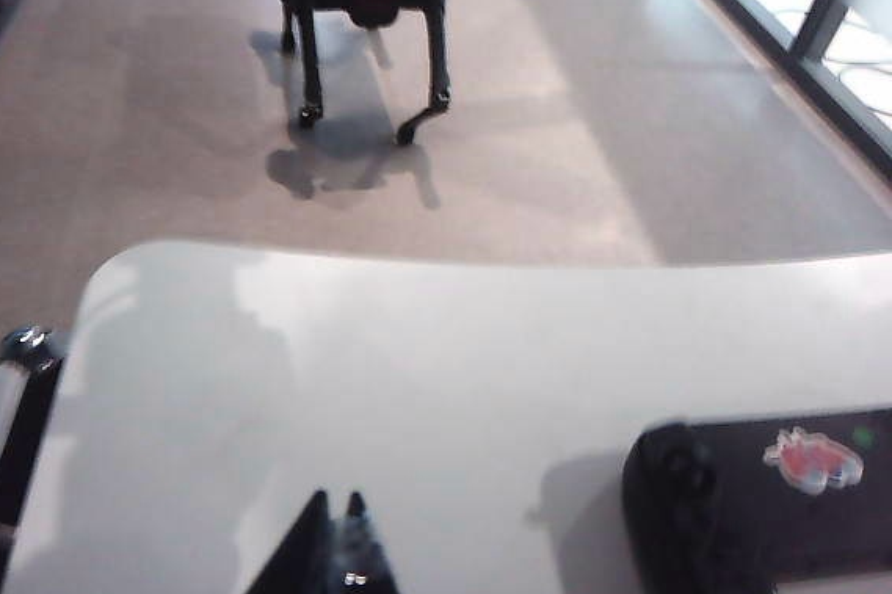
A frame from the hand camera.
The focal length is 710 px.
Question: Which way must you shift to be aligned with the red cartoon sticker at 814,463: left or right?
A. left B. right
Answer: B.

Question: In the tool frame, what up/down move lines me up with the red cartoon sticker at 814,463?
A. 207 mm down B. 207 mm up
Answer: A.

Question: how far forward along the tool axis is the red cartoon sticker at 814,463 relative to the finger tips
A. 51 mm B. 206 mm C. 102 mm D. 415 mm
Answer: B.

